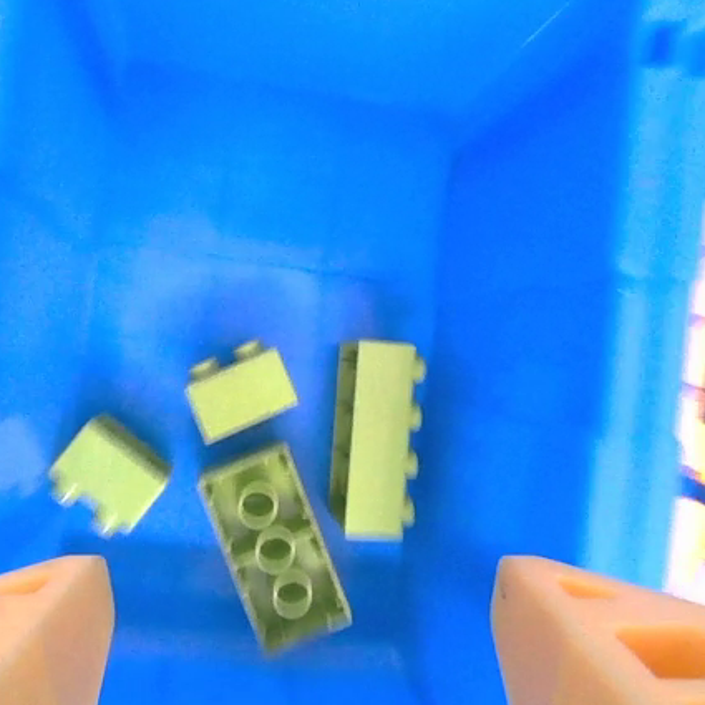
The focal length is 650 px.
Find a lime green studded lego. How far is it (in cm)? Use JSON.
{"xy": [256, 500], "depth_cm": 21.7}
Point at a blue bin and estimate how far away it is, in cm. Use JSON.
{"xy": [452, 151], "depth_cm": 24.3}
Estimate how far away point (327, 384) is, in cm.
23.9
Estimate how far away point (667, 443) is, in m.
0.14
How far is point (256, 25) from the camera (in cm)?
19.5
